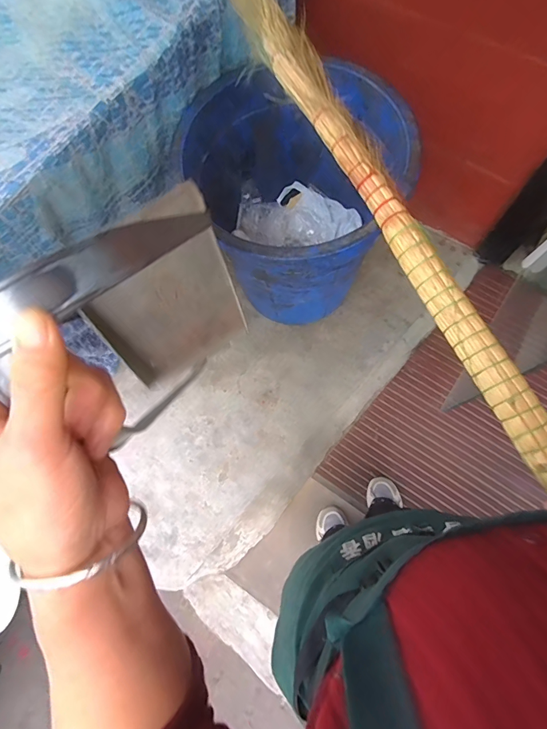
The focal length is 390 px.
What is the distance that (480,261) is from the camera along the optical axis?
1.35 metres

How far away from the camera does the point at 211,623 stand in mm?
1207

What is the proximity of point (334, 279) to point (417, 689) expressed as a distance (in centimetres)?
92.8

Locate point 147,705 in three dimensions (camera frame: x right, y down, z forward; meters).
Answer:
(-0.068, 0.183, 0.212)

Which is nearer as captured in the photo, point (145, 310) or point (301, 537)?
point (145, 310)

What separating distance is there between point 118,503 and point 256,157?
3.734 feet

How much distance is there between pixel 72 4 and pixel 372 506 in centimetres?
139.0

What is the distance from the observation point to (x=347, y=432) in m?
1.27

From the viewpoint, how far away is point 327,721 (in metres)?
0.16

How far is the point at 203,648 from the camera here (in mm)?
1221

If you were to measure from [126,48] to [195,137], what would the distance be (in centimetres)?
19.6

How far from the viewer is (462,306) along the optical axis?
1.464ft

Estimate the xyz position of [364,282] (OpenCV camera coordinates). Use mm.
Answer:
(302, -274, 1316)

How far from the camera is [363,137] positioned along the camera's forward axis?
0.67 meters

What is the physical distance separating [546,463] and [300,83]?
1.689 feet

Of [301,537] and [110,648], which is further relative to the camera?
[301,537]

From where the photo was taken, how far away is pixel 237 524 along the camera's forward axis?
1.18 m

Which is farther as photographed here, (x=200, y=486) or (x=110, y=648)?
(x=200, y=486)

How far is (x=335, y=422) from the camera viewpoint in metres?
1.27

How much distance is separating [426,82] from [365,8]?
0.810ft

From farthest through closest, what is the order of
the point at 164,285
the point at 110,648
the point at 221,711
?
the point at 221,711, the point at 164,285, the point at 110,648

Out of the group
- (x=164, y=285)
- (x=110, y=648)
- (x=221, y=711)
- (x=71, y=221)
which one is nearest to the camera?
(x=110, y=648)

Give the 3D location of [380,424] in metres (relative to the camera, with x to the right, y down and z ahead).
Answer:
(0.348, 0.196, 1.282)
